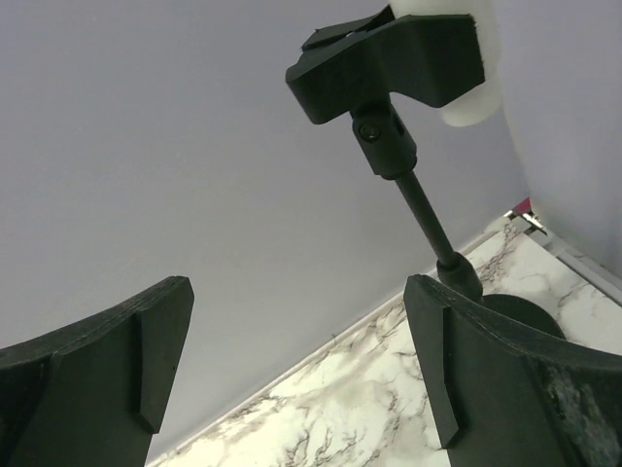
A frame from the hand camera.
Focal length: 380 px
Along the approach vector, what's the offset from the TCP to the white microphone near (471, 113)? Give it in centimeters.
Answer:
5.3
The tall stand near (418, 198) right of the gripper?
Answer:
Yes.
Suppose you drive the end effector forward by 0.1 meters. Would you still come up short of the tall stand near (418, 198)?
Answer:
No.
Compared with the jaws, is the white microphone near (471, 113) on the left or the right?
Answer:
right
